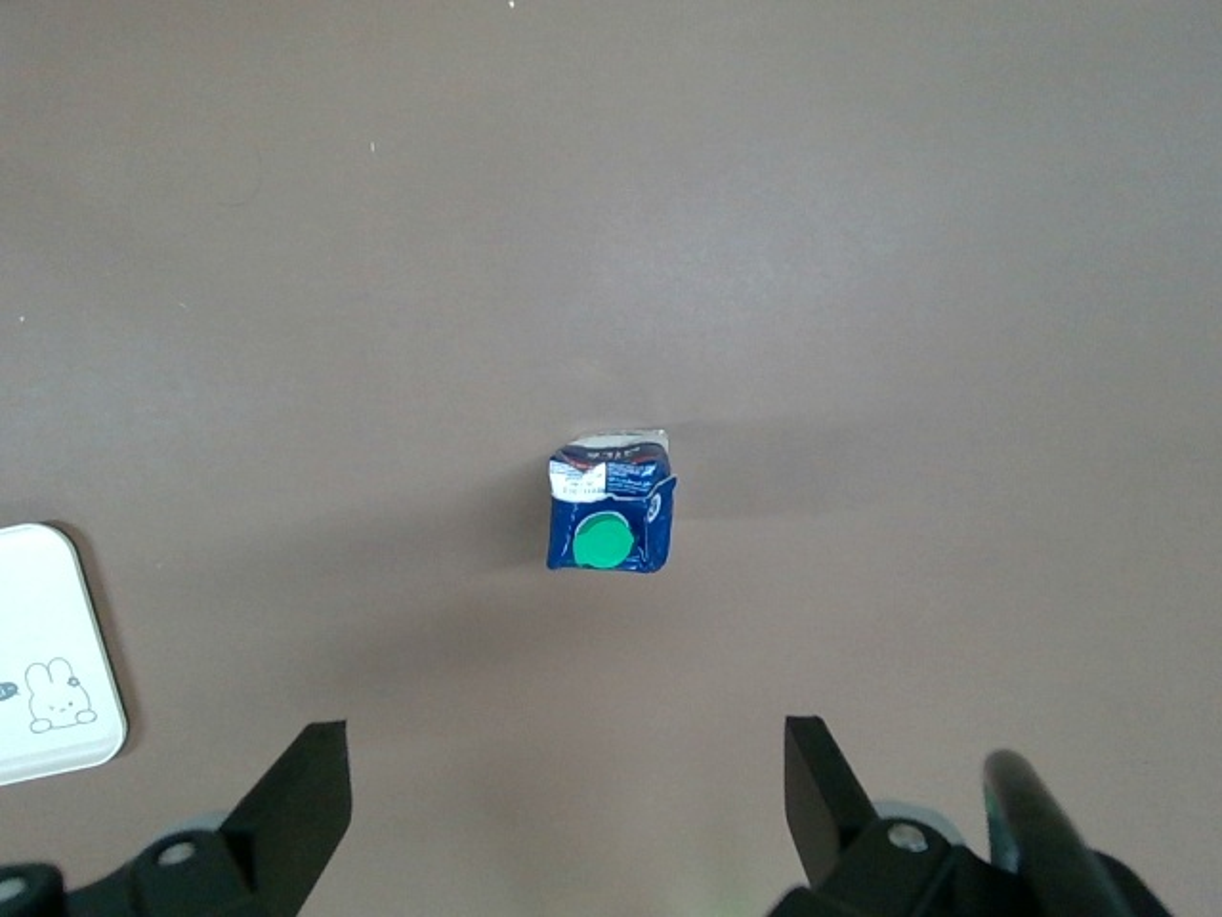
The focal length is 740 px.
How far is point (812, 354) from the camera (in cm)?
61.1
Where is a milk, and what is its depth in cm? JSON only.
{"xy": [606, 511], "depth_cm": 42.4}
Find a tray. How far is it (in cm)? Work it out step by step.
Location: (50, 631)
Edge pixels: (63, 533), (63, 772)
Size in pixels = 772 - 533 = 239 px
Actual size: about 21.7 cm
Distance = focal length * actual size / size in pixels = 740 * 21.7 / 239 = 67.2 cm
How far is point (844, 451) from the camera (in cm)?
62.1
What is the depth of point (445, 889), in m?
0.67
